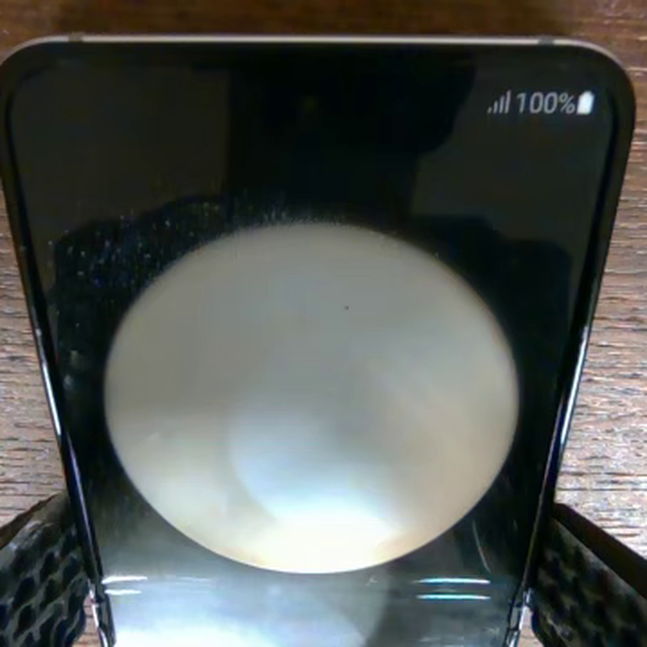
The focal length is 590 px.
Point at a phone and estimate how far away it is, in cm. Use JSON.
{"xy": [317, 178], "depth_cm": 6.9}
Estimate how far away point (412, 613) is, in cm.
9.4
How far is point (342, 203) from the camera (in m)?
0.070
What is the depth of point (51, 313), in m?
0.075
